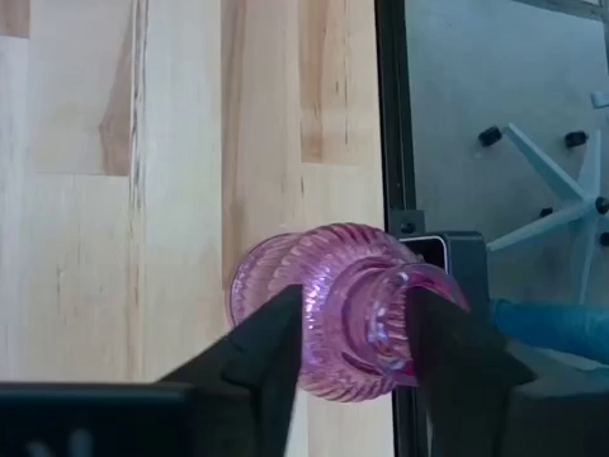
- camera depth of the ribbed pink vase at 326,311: 10.8 cm
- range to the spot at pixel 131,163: 19.8 cm
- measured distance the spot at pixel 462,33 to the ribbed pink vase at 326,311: 139.6 cm
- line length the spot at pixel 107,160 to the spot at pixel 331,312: 14.3 cm
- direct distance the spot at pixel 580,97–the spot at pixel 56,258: 166.7 cm
